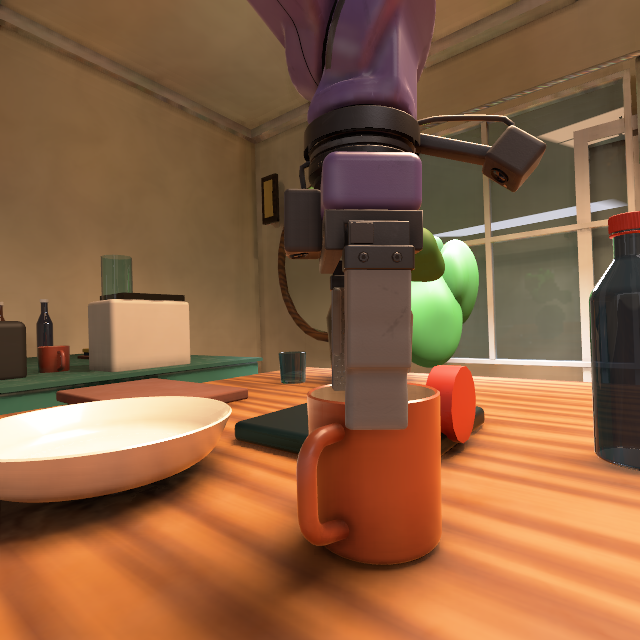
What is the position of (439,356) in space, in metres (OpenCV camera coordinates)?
(0.580, 0.177, 1.906)

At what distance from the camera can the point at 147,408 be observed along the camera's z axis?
0.50 meters

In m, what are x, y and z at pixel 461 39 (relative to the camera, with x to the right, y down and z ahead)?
(0.882, -1.748, 2.444)

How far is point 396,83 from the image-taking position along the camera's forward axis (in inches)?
8.11

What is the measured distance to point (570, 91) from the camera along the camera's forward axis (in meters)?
2.05

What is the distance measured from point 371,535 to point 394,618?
0.142 ft

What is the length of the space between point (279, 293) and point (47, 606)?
11.071 feet

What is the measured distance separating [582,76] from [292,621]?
2850mm

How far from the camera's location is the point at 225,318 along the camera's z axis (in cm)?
338.6

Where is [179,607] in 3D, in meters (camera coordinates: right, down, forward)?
(-0.072, 0.147, 0.201)

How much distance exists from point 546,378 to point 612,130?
132.6 centimetres

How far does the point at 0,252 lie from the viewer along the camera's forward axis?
217.0 cm

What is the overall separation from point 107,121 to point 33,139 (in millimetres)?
507

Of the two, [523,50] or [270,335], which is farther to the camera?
[270,335]

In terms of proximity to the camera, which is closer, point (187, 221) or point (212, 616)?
point (212, 616)

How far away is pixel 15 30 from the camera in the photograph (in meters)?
2.24

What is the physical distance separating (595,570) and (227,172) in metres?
3.67

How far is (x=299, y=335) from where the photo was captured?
134.18 inches

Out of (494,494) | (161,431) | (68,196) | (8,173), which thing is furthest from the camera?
(68,196)

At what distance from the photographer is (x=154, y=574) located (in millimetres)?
229

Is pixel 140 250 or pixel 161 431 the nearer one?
pixel 161 431

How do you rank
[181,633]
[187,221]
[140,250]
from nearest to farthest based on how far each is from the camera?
[181,633] → [140,250] → [187,221]

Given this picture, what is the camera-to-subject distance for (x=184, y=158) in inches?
122.67
